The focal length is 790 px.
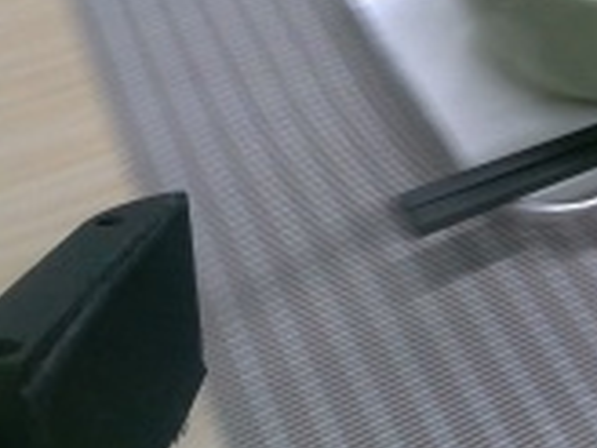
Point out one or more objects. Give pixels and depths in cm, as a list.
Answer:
- white plate [431, 23]: 28.1 cm

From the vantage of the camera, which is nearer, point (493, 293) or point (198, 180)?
point (493, 293)

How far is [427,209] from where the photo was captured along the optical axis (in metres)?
0.22

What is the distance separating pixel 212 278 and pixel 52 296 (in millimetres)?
156

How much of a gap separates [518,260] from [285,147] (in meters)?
0.08

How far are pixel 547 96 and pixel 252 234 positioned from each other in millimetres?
110

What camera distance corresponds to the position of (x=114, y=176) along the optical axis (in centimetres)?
25.6

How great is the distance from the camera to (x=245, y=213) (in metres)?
0.24

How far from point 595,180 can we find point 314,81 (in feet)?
0.33

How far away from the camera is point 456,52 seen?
272 millimetres

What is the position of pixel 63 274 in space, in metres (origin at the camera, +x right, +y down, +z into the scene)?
(-0.022, 0.005, 0.079)

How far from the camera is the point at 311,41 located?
0.28 metres

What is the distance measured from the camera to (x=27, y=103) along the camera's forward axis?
27.6cm

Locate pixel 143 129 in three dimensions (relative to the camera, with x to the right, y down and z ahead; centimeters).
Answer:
(-4.9, -3.1, 26.5)

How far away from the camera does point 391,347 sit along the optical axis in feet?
0.70

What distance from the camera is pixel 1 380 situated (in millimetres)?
66

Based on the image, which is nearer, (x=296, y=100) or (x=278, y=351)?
(x=278, y=351)

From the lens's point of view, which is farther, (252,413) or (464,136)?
(464,136)
